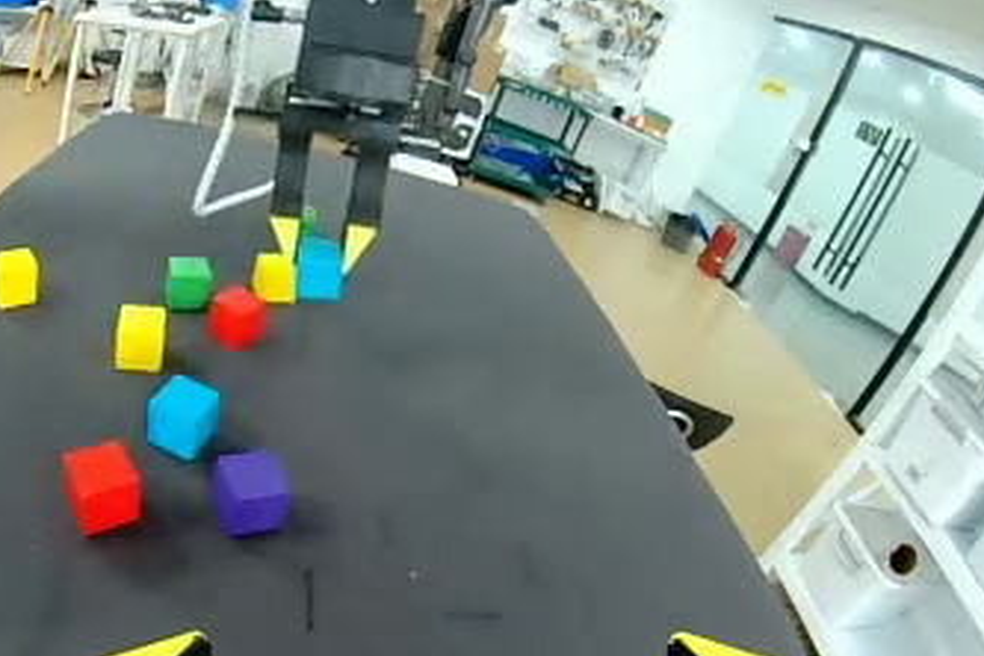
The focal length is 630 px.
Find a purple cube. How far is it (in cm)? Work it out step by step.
Pixel: (249, 483)
Edge pixels: (252, 453), (252, 533)
Span in the image = 533 - 453 = 80 px
Physical span ~ 3.9 cm
Depth = focal length * physical span / span in the image = 630 * 3.9 / 80 = 30.7 cm
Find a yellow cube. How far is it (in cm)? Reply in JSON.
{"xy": [143, 326], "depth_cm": 34.8}
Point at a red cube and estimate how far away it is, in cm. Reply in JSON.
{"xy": [104, 483], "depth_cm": 25.1}
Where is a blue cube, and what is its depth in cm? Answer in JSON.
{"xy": [184, 415], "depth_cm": 30.8}
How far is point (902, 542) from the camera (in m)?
1.216
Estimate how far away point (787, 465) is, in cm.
239.0
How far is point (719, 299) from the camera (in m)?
3.867
